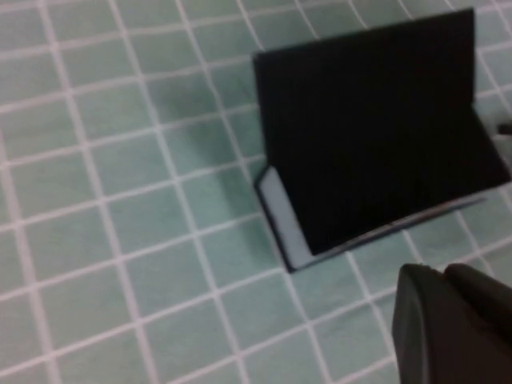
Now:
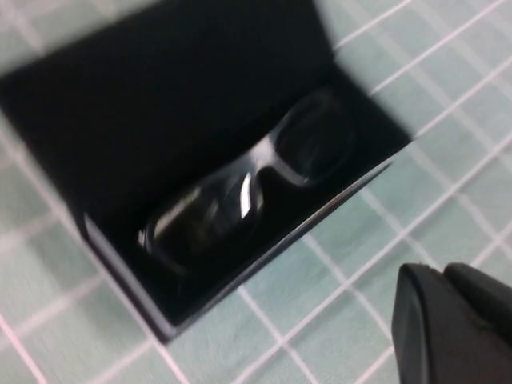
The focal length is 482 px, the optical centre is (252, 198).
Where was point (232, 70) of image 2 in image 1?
[393, 98]
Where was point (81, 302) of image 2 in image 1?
[242, 226]
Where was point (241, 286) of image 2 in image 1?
[349, 252]
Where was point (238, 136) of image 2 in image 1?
[382, 144]
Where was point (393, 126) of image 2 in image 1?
[497, 170]
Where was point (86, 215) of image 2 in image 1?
[272, 168]
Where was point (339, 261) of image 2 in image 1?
[425, 257]
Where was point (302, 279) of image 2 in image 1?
[394, 261]
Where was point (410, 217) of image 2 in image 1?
[488, 243]
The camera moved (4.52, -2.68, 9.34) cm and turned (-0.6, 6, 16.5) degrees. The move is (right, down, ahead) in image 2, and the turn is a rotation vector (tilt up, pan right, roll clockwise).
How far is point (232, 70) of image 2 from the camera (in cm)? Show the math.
Same point in image 1: (393, 98)
Lens distortion: small
With the camera's turn undone = (393, 98) rotated by (0.6, -6, -16.5) degrees = (307, 67)
Disparity in x = 307 - 232 = 75 px
Pixels from centre = 307 - 252 = 55 px
Depth = (focal length * move right - pixels from centre * move ahead) / disparity = (482 * 4.52 - 55 * 9.34) / 75 = (2178.64 - 513.7) / 75 = 1664.94 / 75 = 22.2 cm
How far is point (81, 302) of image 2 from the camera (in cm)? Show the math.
Same point in image 1: (242, 226)
Lens distortion: small
With the camera's turn undone = (242, 226) rotated by (0.6, -6, -16.5) degrees = (200, 230)
Disparity in x = 200 - 81 = 119 px
Pixels from centre = 200 - 252 = -52 px
Depth = (focal length * move right - pixels from centre * move ahead) / disparity = (482 * 4.52 - (-52) * 9.34) / 119 = (2178.64 - (-485.68)) / 119 = 2664.32 / 119 = 22.4 cm
